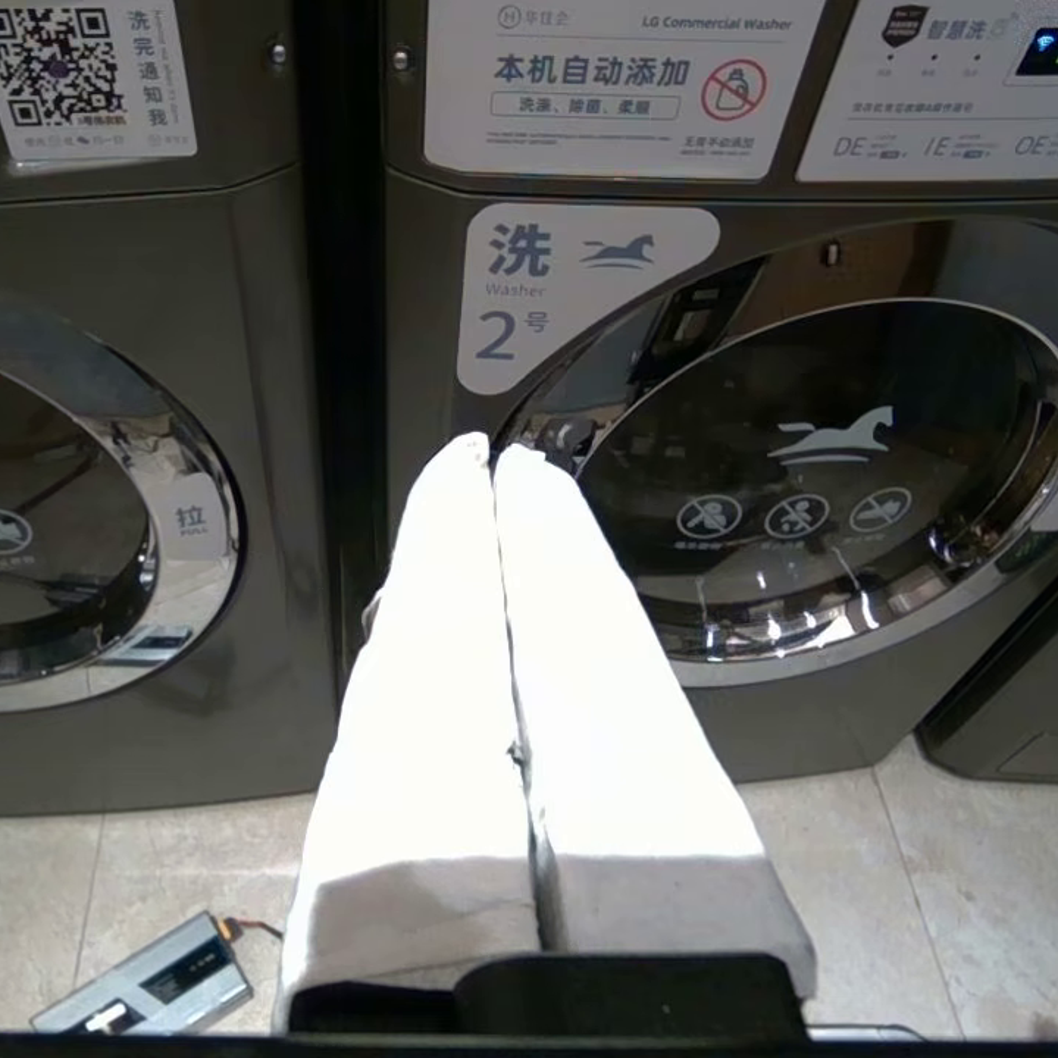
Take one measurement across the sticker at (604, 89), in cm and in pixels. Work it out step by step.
Real size ≈ 19.0 cm
Edge pixels: (426, 89), (794, 89)
Size in pixels = 794 − 426 = 368 px
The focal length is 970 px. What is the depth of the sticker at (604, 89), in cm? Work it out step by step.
Depth = focal length × real size ÷ size in pixels = 970 × 19.0 ÷ 368 = 50.1 cm
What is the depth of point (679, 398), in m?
0.695
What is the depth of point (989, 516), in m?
0.835
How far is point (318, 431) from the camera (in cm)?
74.3
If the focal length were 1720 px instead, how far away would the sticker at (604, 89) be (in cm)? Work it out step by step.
Depth = focal length × real size ÷ size in pixels = 1720 × 19.0 ÷ 368 = 88.8 cm
